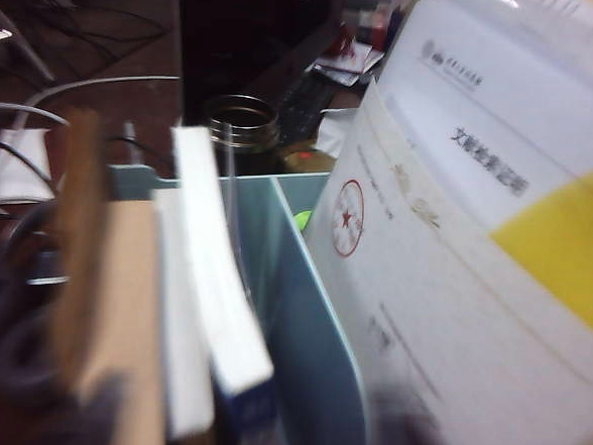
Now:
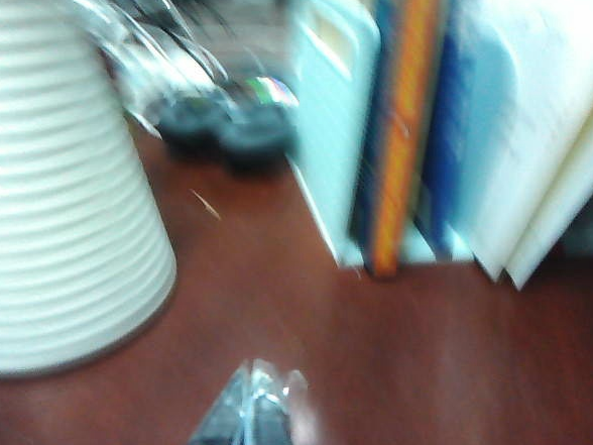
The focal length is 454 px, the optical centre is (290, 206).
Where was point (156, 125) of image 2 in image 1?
out of view
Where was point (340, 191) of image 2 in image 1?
out of view
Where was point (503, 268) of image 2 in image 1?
out of view
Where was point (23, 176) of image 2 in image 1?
out of view
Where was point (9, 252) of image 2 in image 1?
out of view
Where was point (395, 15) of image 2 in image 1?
out of view
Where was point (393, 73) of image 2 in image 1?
out of view
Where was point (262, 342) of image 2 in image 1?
out of view
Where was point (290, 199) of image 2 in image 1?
out of view
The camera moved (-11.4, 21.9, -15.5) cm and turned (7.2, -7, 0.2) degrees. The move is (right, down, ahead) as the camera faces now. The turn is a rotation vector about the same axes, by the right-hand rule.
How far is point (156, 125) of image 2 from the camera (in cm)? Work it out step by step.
Same point in image 1: out of view, so can't triangulate
Estimated depth ≈ 49.9 cm
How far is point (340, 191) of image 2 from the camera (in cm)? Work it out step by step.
Same point in image 1: out of view, so can't triangulate
Estimated depth ≈ 36.6 cm
